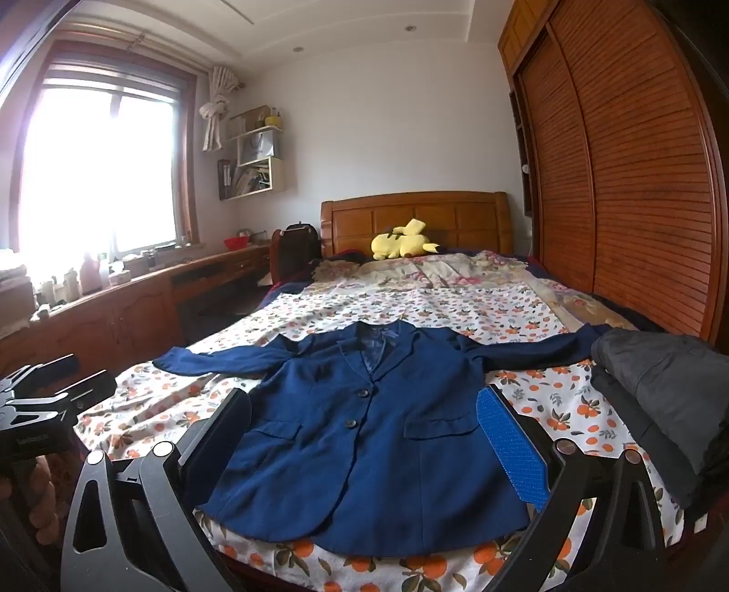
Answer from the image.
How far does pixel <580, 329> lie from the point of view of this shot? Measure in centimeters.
From the viewpoint of this photo, pixel <580, 329> is 54.6 cm away.
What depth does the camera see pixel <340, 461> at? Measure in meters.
Seen from the camera, pixel <340, 461> lies at a depth of 0.350 m.
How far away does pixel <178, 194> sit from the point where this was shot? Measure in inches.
Pixel <178, 194> is at a depth of 67.2 in.
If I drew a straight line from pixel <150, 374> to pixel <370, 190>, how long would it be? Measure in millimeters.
The direct distance between pixel <150, 374> and pixel <370, 190> works out to 1987 mm.
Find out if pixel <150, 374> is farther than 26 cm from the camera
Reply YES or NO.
YES
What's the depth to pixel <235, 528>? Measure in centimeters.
In this image, the depth of pixel <235, 528> is roughly 22.8 cm.
